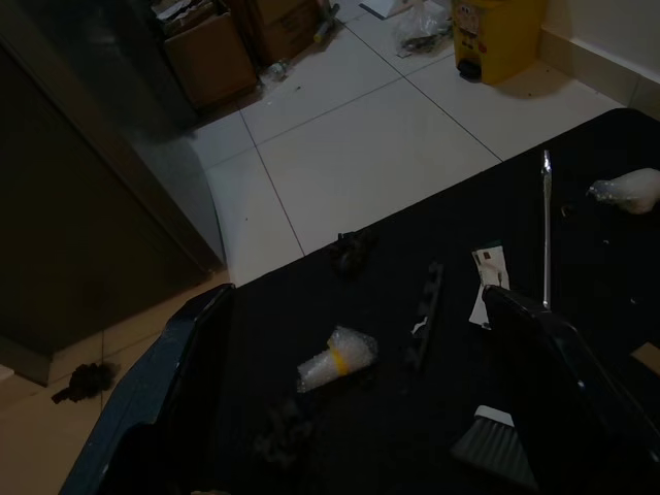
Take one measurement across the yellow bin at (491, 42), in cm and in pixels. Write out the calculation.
True size ~ 19.3 cm
Edge pixels: (454, 42), (537, 42)
Size in the image = 537 - 454 = 83 px
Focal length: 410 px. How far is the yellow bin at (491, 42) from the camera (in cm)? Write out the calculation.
Distance = focal length * true size / size in the image = 410 * 19.3 / 83 = 95.3 cm
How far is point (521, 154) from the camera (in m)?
0.840
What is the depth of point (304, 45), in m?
1.353
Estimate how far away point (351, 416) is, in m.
0.608
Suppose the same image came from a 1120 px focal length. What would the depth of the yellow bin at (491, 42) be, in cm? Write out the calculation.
Distance = focal length * true size / size in the image = 1120 * 19.3 / 83 = 260.4 cm
